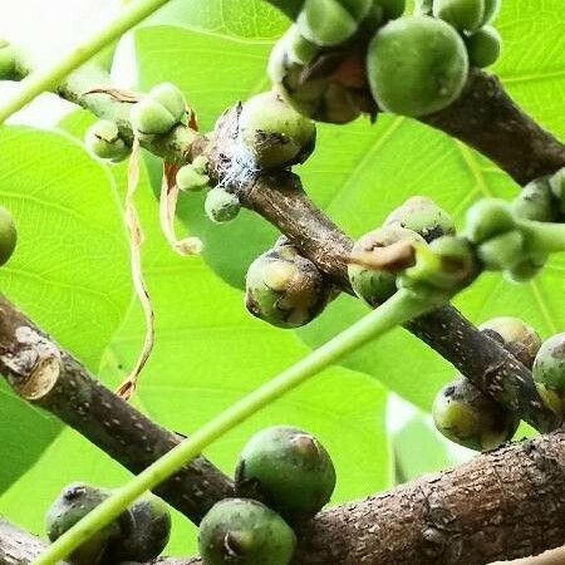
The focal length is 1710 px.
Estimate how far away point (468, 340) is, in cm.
18.2
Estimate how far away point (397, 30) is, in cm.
14.1
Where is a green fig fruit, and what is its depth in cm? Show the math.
Pixel: (286, 472)
Opposite edges: (244, 450), (330, 496)
Apparent size = sqrt((330 - 244)^2 + (496 - 450)^2) = 98 px
True size ≈ 1.0 cm
Depth = focal length * true size / apparent size = 1710 * 1.0 / 98 = 17.4 cm
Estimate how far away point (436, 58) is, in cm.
14.0
